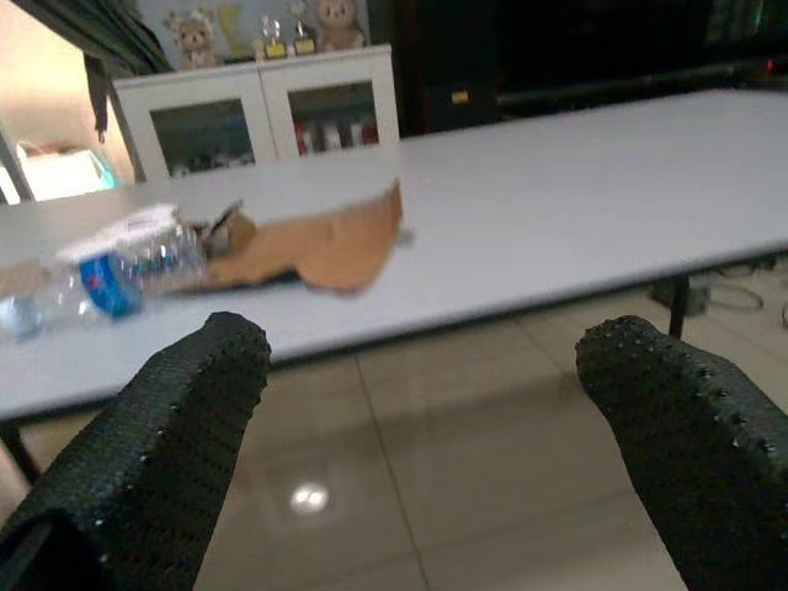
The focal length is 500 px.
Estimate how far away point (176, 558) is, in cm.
6.5
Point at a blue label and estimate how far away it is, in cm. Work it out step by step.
Location: (113, 294)
Edge pixels: (90, 259), (129, 313)
Size in the image = sqrt((129 - 90)^2 + (313 - 259)^2) = 67 px
True size: about 4.5 cm
Depth = focal length * true size / size in the image = 500 * 4.5 / 67 = 33.6 cm
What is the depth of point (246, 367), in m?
0.090
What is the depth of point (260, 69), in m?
1.194
